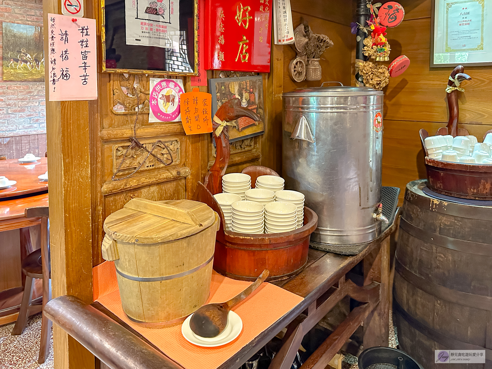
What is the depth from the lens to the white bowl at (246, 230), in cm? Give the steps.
Edges: (232, 229), (263, 229)
Actual size across the view ≈ 12.0 cm
Apparent size = 263 − 232 = 31 px
Focal length ≈ 380 px
Distance = focal length × actual size ÷ apparent size = 380 × 12.0 ÷ 31 = 147.1 cm
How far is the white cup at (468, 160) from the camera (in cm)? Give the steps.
Edges: (458, 159), (475, 160)
Actual size across the view ≈ 8.5 cm
Apparent size = √((475 − 458)² + (160 − 159)²) = 17 px
Distance = focal length × actual size ÷ apparent size = 380 × 8.5 ÷ 17 = 190.0 cm
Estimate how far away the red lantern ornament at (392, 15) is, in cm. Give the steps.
Edges: (377, 13), (404, 13)
Actual size across the view ≈ 15.3 cm
Apparent size = 404 − 377 = 27 px
Distance = focal length × actual size ÷ apparent size = 380 × 15.3 ÷ 27 = 215.3 cm
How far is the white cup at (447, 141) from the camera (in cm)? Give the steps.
Edges: (447, 134), (452, 149)
Actual size across the view ≈ 8.4 cm
Apparent size = √((452 − 447)² + (149 − 134)²) = 16 px
Distance = focal length × actual size ÷ apparent size = 380 × 8.4 ÷ 16 = 199.5 cm
